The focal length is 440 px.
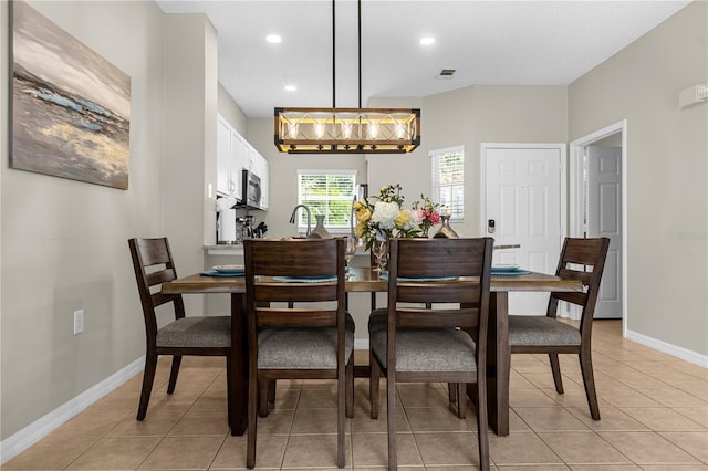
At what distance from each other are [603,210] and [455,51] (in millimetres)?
2478

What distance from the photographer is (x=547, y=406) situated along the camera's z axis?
2383mm

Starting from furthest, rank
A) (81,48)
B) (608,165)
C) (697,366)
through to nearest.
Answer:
1. (608,165)
2. (697,366)
3. (81,48)

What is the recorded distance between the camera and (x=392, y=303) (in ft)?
5.51

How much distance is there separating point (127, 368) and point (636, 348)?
3910mm

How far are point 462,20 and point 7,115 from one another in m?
3.19

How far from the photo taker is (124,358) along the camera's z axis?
9.25 feet

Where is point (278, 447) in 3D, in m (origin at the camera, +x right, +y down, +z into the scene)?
(-0.33, 0.93, 1.92)

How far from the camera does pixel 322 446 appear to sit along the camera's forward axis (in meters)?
1.93

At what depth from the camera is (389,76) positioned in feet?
15.8

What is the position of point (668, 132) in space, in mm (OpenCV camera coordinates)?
(2537, -834, 3545)

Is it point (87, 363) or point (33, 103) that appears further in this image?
point (87, 363)

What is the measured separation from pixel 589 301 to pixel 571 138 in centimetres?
348

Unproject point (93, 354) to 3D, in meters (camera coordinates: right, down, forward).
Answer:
(-1.47, 0.67, 2.47)

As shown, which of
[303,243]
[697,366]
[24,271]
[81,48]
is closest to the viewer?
[303,243]

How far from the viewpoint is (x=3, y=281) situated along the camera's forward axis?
71.3 inches

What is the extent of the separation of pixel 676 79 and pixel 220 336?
12.7 ft

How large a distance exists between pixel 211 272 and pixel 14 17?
1349mm

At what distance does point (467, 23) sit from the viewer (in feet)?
12.0

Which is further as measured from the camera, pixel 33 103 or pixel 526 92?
pixel 526 92

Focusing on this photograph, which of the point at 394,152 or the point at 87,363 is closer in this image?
the point at 87,363

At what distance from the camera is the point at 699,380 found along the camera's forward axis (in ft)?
9.30

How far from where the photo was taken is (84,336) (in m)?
2.39
